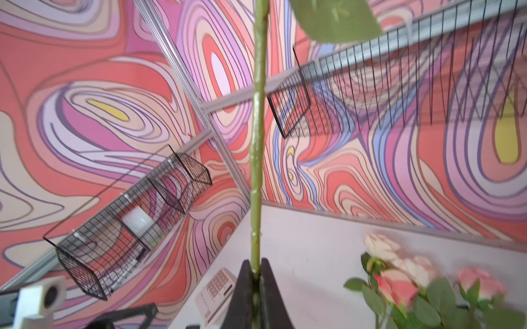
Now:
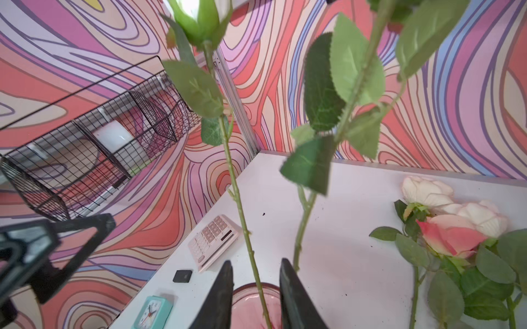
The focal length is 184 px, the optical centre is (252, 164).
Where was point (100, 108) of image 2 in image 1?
[125, 194]
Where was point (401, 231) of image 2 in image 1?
[367, 282]
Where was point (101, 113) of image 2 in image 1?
[126, 197]
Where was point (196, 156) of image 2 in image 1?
[199, 215]
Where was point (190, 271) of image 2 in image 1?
[198, 327]
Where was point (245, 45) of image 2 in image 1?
[236, 124]
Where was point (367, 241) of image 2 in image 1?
[341, 291]
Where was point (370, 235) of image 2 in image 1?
[344, 286]
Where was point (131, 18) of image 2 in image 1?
[148, 119]
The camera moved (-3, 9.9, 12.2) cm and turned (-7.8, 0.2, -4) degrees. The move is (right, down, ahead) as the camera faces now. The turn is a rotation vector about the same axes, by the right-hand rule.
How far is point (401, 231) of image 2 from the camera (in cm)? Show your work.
In image 1: (367, 282)
Lens distortion: small, but non-square pixels can throw off triangulation
Depth by eye ≈ 35.3 cm
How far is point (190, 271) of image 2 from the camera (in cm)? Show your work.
In image 1: (198, 327)
Lens distortion: small, but non-square pixels can throw off triangulation
Depth by eye ≈ 46.2 cm
